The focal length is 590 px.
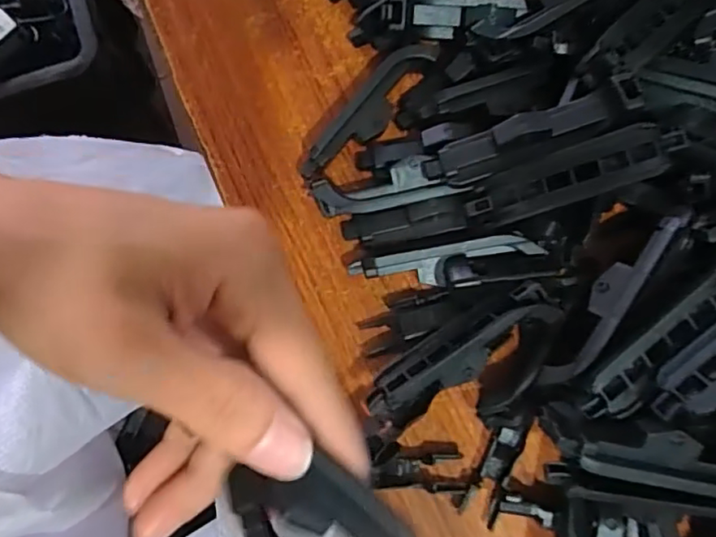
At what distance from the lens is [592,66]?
0.708 feet

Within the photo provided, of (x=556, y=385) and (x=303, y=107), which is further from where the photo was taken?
(x=303, y=107)

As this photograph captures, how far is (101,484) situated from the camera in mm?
364

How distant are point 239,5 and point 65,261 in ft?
0.55

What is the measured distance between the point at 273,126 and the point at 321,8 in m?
0.06

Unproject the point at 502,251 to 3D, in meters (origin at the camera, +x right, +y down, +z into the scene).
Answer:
(0.055, -0.006, 0.225)

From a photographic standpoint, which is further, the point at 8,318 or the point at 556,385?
the point at 556,385

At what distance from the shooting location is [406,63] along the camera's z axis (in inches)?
9.45

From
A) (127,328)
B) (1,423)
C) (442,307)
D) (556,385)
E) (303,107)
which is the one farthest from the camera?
(1,423)

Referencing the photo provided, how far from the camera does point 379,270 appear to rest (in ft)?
0.73

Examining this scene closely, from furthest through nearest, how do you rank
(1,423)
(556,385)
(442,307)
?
1. (1,423)
2. (442,307)
3. (556,385)

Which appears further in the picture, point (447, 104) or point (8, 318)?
point (447, 104)

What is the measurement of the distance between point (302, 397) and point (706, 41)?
0.21m

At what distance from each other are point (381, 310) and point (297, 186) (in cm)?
6.2

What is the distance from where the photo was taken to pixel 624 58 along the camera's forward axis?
0.21 meters

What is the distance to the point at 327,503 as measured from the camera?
15.2 centimetres

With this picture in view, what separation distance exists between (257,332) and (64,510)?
23.2cm

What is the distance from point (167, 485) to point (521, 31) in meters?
0.20

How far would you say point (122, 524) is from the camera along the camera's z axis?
39.5 centimetres

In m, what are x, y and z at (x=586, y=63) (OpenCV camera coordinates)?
(0.084, -0.075, 0.217)

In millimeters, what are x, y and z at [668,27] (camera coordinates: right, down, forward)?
(118, -92, 225)

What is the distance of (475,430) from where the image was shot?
0.23 m

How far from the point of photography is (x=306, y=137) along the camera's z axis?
0.818 ft
